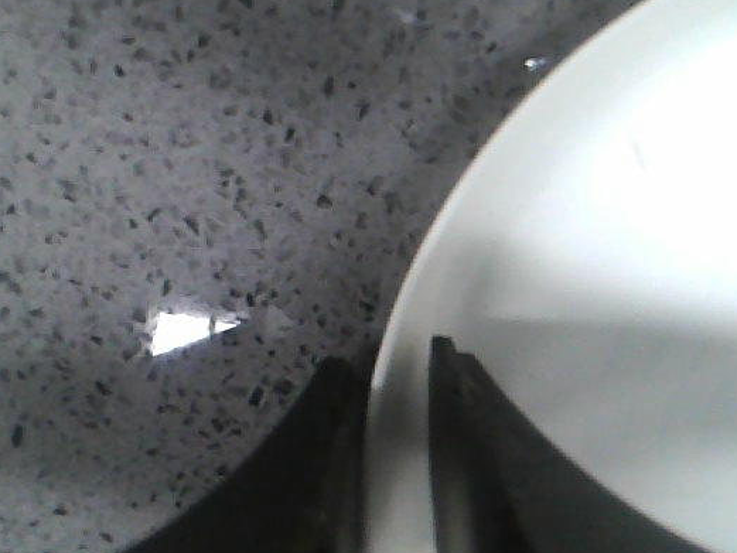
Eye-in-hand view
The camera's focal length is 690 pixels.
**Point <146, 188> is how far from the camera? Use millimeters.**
125

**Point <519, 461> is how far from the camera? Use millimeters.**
86

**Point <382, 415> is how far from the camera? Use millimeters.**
124

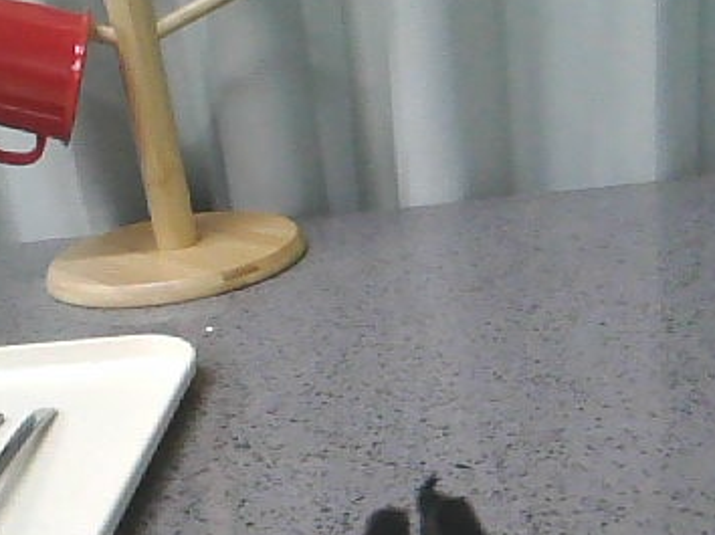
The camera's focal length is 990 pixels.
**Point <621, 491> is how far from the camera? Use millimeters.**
310

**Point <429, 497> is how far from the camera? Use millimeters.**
317

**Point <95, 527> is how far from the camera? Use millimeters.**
302

